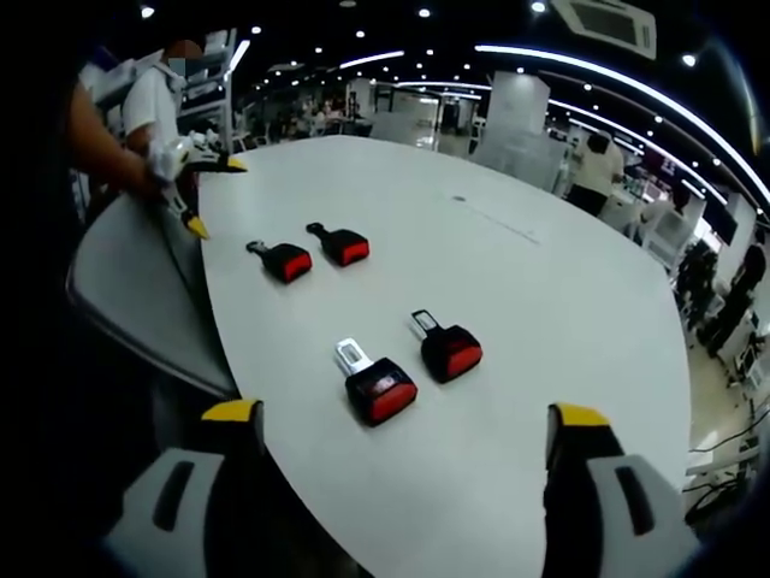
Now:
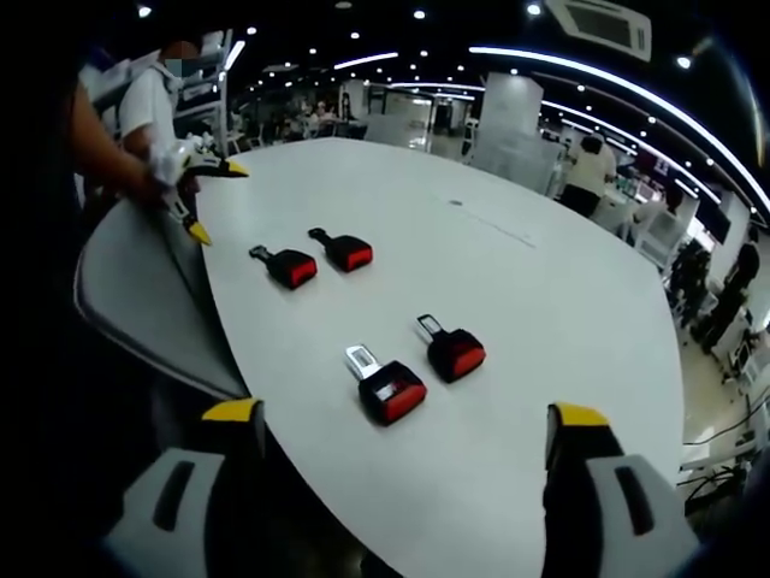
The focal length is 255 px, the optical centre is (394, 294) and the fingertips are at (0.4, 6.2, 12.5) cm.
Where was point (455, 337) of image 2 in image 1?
[450, 334]
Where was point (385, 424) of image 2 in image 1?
[372, 425]
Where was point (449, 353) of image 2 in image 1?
[443, 351]
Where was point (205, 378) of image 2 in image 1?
[199, 374]
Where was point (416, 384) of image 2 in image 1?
[406, 383]
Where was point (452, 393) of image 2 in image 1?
[446, 393]
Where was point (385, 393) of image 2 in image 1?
[373, 392]
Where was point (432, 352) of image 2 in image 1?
[425, 349]
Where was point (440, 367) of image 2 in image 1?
[434, 366]
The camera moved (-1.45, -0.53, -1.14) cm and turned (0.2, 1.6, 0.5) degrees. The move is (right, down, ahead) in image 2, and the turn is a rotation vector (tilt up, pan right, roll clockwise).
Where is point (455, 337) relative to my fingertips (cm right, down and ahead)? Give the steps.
Same point in image 1: (450, 334)
Lens distortion: small
Without the rotation = (450, 334) rotated by (-0.2, -1.6, -0.5) degrees = (443, 334)
Parallax in x = 443 - 455 = -12 px
Pixels from centre = 443 - 394 = 49 px
Depth = (focal length · move right - pixels from centre · move ahead) / parallax = (255 · (-1.45) - 49 · (-1.14)) / (-12) = (-369.75 - (-55.86)) / (-12) = -313.89 / (-12) = 26.2 cm
Right of the camera ≈ 6.5 cm
Down from the camera ≈ 4.6 cm
Offset = (right, down, depth) - fingertips = (6.5, 4.6, 26.2) - (0.4, 6.2, 12.5) = (6.1, -1.6, 13.7) cm
Between the fingers? no
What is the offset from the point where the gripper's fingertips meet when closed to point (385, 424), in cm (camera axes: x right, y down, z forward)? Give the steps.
Same point in image 1: (372, 425)
Lens distortion: small
Without the rotation = (372, 425) rotated by (-0.2, -1.6, -0.5) degrees = (366, 427)
Parallax in x = 366 - 385 = -19 px
Pixels from centre = 366 - 394 = -28 px
Depth = (focal length · move right - pixels from centre · move ahead) / parallax = (255 · (-1.45) - (-28) · (-1.14)) / (-19) = (-369.75 - 31.92) / (-19) = -401.67 / (-19) = 21.1 cm
Right of the camera ≈ -0.8 cm
Down from the camera ≈ 11.9 cm
Offset = (right, down, depth) - fingertips = (-0.8, 11.9, 21.1) - (0.4, 6.2, 12.5) = (-1.2, 5.7, 8.6) cm
Between the fingers? no
